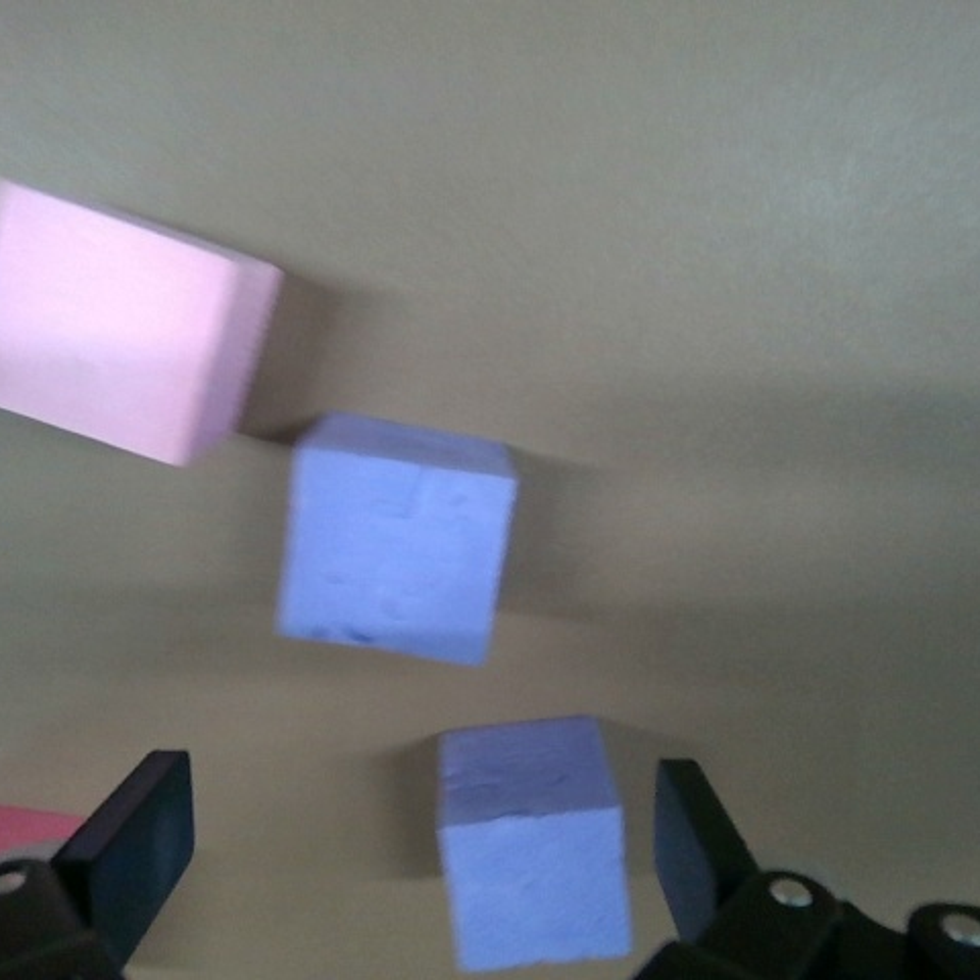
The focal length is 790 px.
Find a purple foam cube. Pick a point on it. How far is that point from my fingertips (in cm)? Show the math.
Where the fingertips would meet: pixel (424, 798), depth ~ 16.4 cm
Purple foam cube: pixel (529, 817), depth ~ 25.2 cm
Ahead = object depth - fingertip depth = 25.2 - 16.4 = 8.8 cm
Right of the fingertips ~ 2.8 cm
Down from the fingertips ~ 4.0 cm
Straight-line distance = sqrt(ahead**2 + right**2 + down**2) = sqrt(8.8**2 + 2.8**2 + 4.0**2) = 10.1 cm
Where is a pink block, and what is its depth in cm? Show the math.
Pixel: (115, 327)
Opposite edges: (74, 431), (139, 223)
Apparent size = sqrt((139 - 74)**2 + (431 - 223)**2) = 218 px
Real size ~ 5.9 cm
Depth = focal length * real size / apparent size = 790 * 5.9 / 218 = 21.4 cm
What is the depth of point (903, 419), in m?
0.281
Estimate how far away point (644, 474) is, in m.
0.284
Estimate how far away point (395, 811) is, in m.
0.318
